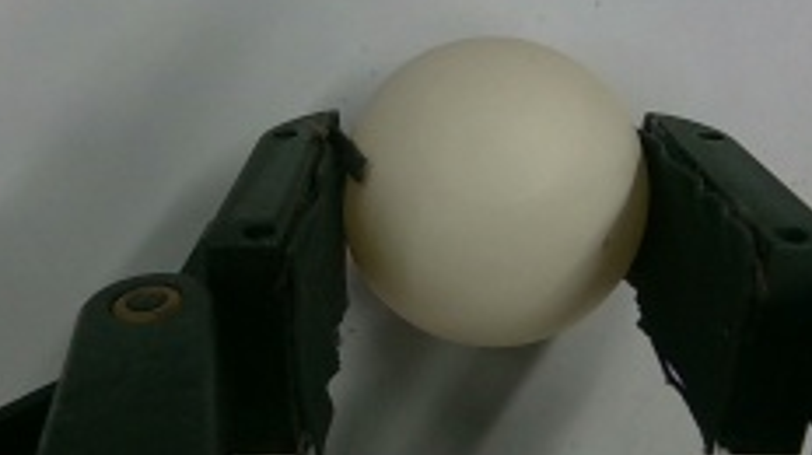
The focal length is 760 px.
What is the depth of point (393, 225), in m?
0.081
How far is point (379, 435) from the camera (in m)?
0.115
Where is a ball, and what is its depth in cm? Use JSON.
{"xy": [495, 211], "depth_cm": 7.5}
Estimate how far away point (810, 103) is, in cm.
13.1
